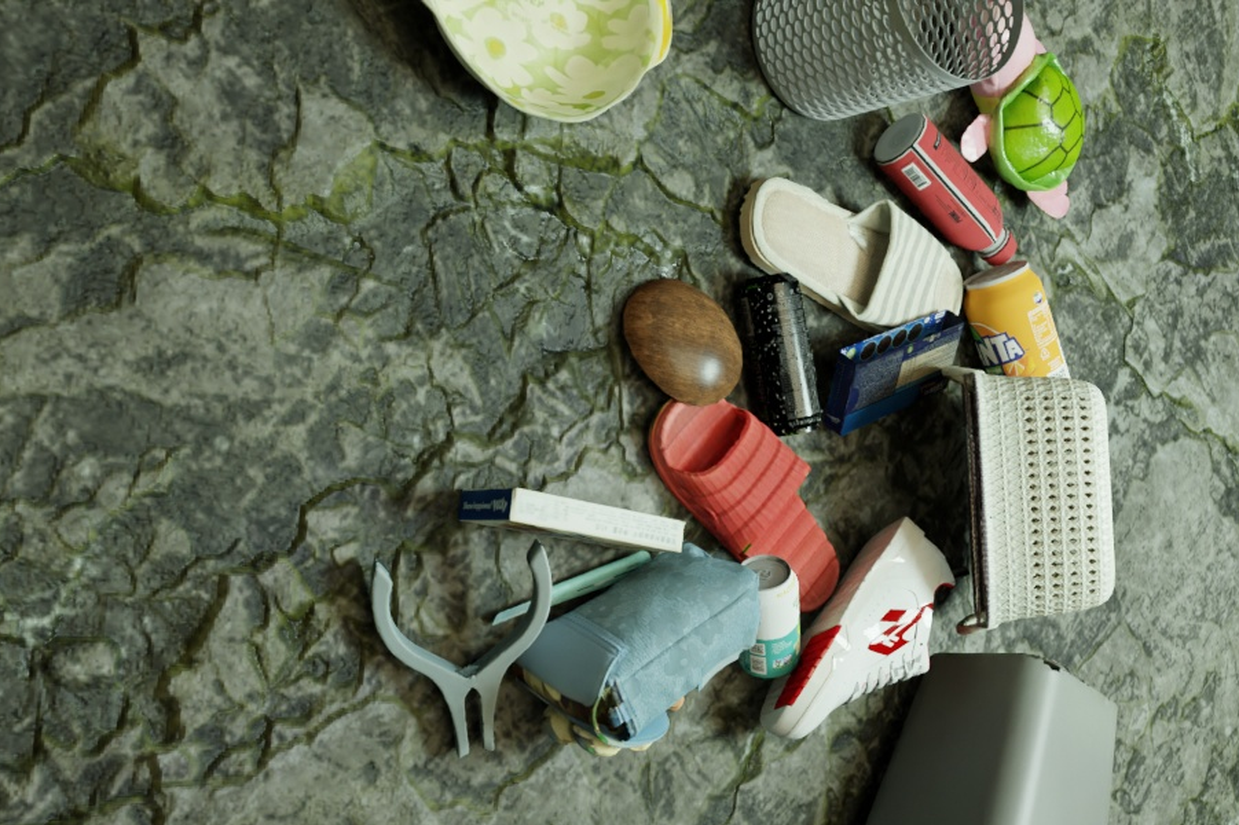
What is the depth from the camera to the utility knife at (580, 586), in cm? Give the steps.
Edges: (489, 621), (652, 557)
Real span across the view: about 13.7 cm
Span in pixels = sqrt((652 - 489)^2 + (621 - 557)^2) = 175 px
Focal length: about 1260 px
Distance from the camera = focal length * real span / span in pixels = 1260 * 13.7 / 175 = 98.6 cm
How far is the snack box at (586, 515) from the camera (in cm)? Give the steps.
Edges: (459, 499), (683, 537)
Real span across the view: about 17.0 cm
Span in pixels = sqrt((683 - 459)^2 + (537 - 499)^2) = 227 px
Distance from the camera = focal length * real span / span in pixels = 1260 * 17.0 / 227 = 94.4 cm
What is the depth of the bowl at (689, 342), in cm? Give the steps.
Edges: (681, 281), (681, 403)
Real span across the view: about 9.9 cm
Span in pixels = 403 - 281 = 122 px
Distance from the camera = focal length * real span / span in pixels = 1260 * 9.9 / 122 = 102.2 cm
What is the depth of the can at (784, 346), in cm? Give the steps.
Edges: (765, 275), (792, 434)
Real span across the view: about 13.9 cm
Span in pixels = sqrt((792 - 765)^2 + (434 - 275)^2) = 161 px
Distance from the camera = focal length * real span / span in pixels = 1260 * 13.9 / 161 = 108.8 cm
